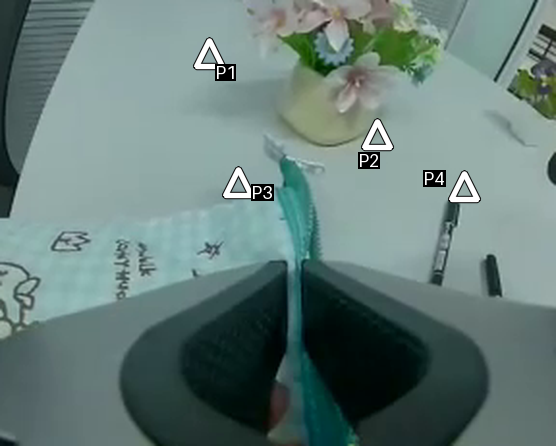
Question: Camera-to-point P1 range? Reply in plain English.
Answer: The image puts point P1 at a depth of 0.407 m.

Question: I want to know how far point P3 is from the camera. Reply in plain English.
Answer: Point P3 lies at roughly 0.265 m from the camera.

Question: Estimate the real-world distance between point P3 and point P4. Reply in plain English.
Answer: Point P3 and point P4 sit about 0.269 m from each other.

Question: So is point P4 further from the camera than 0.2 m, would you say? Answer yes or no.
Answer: Yes

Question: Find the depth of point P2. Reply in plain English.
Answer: The depth of point P2 is 0.354 m.

